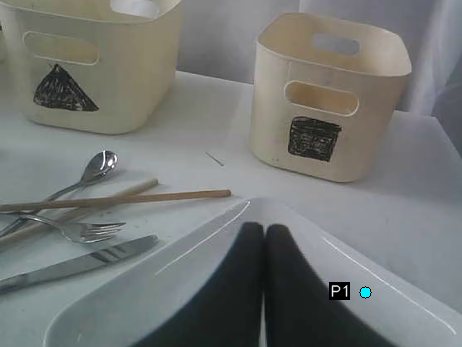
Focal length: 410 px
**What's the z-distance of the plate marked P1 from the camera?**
Approx. 13.4in

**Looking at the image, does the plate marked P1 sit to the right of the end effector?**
Yes

